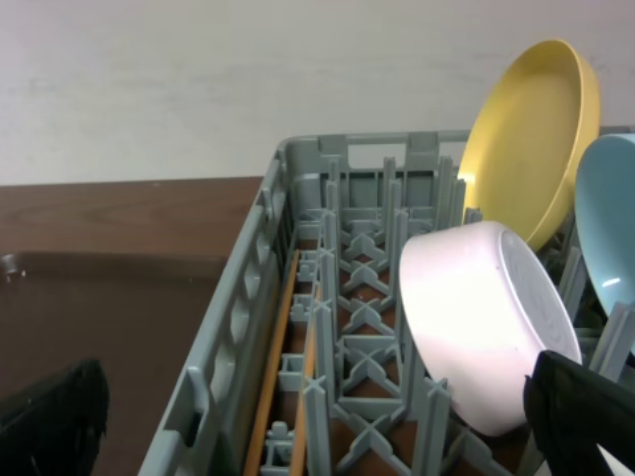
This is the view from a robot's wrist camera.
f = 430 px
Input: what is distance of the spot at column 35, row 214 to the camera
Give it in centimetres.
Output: Close to 54.7 centimetres.
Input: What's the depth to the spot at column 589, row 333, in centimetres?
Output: I'd say 29.8 centimetres.
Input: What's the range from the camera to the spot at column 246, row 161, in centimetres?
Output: I'd estimate 59.7 centimetres.
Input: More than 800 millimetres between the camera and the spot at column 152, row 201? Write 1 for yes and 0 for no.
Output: 0
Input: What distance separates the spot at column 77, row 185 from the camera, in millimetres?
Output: 620 millimetres.
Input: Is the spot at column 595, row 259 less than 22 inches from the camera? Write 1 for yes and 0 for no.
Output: 1
